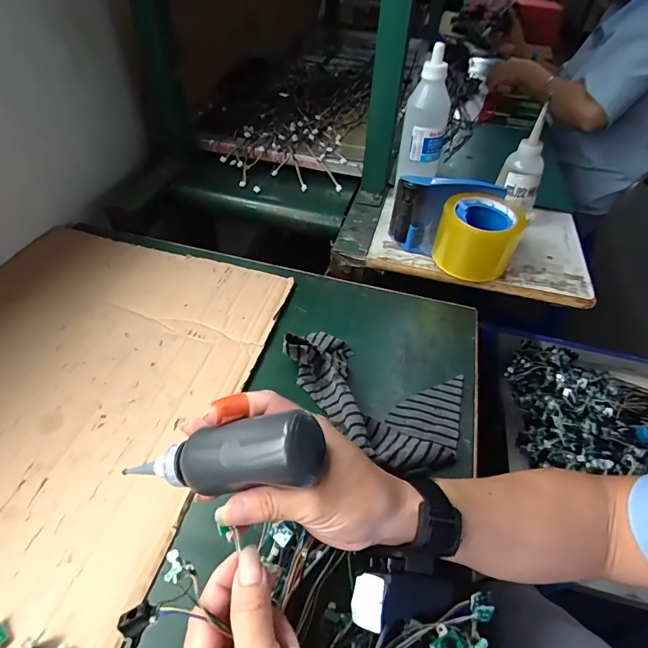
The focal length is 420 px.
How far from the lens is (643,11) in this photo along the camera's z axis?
94.7cm

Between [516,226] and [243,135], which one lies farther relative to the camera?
[243,135]

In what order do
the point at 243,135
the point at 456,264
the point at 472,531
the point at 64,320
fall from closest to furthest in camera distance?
the point at 472,531 < the point at 64,320 < the point at 456,264 < the point at 243,135

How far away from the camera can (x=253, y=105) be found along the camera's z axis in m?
0.88

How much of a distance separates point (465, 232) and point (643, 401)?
0.46 meters

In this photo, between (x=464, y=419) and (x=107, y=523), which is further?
(x=464, y=419)

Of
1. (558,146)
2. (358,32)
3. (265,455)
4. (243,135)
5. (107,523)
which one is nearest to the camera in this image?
(265,455)

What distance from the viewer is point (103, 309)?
50.5 cm

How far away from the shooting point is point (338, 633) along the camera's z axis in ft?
0.96

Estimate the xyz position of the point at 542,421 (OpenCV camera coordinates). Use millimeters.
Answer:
(325, 145, 624)

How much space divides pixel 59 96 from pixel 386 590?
26.98 inches

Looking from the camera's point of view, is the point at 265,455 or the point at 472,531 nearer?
the point at 265,455

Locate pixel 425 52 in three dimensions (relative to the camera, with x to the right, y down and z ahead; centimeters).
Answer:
(30.9, -82.3, 127.1)

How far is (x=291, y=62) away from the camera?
111.3cm

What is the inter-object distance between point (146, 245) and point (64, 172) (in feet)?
0.48

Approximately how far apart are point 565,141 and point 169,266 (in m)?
0.95

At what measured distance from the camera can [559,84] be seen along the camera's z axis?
0.92 metres

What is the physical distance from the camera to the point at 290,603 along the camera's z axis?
0.31 metres

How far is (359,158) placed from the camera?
0.71 m

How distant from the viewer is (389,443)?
406mm

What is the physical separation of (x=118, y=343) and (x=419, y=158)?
19.24 inches

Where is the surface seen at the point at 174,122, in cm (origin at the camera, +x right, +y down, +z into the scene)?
(-25.4, -34.3, 71.3)

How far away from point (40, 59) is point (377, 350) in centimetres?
55.7
